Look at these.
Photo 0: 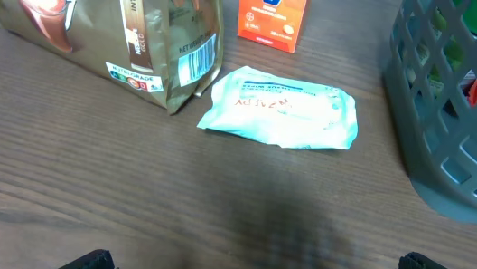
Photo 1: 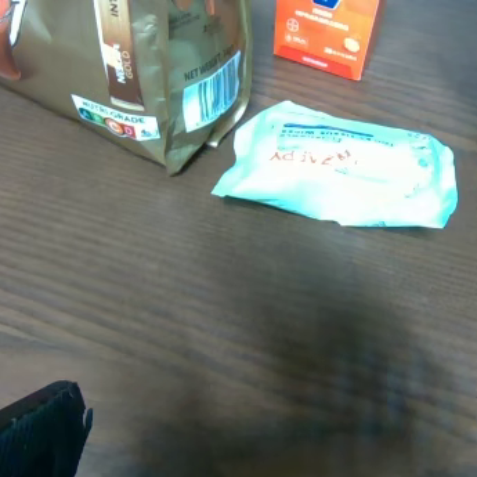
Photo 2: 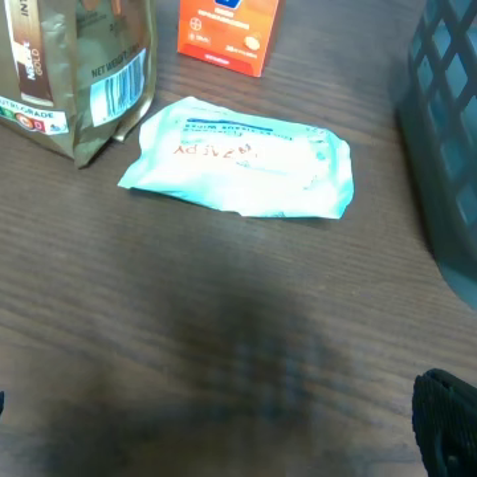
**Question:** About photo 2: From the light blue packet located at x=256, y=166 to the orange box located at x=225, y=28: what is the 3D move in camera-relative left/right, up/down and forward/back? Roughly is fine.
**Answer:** 1 centimetre left, then 11 centimetres up, then 7 centimetres forward

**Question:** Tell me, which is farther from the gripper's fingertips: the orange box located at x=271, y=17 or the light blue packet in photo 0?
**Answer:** The orange box

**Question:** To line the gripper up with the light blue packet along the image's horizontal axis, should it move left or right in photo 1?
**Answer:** Right

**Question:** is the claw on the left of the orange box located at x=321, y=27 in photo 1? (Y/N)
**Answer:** Y

